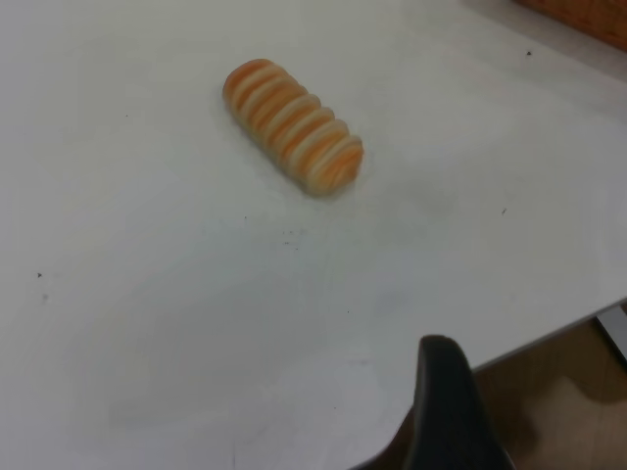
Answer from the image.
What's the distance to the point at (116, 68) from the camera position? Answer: 53.8 centimetres
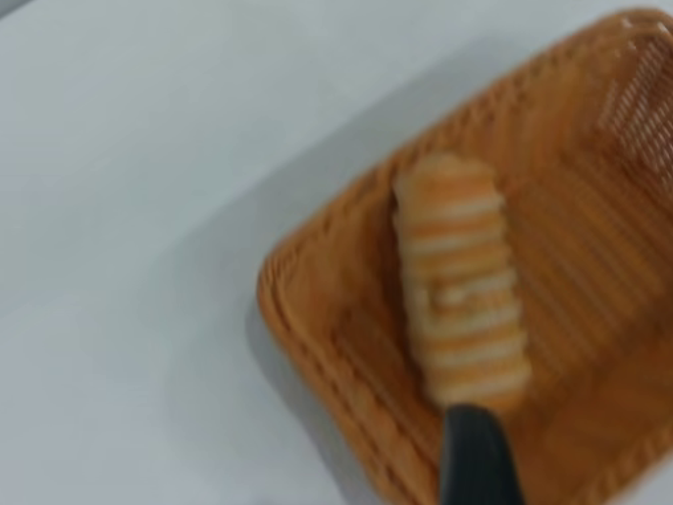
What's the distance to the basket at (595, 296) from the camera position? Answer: 46.8 centimetres
